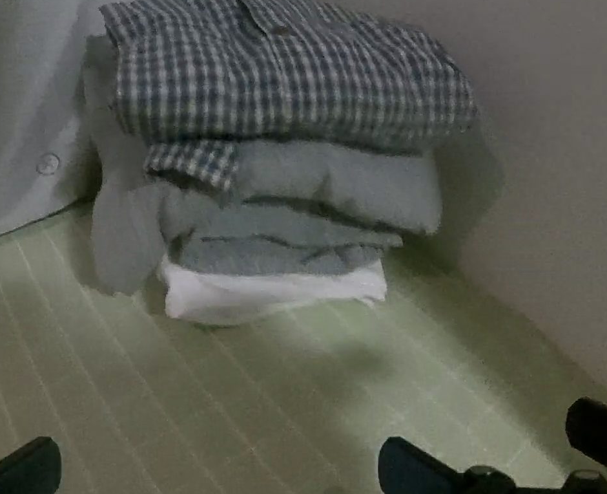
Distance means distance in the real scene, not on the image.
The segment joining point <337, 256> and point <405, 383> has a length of 14.6cm.
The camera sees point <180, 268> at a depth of 40.4cm.
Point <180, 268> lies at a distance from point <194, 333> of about 6.2cm.
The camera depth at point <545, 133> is 39.4cm.
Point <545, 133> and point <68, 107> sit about 49.3cm from each other.
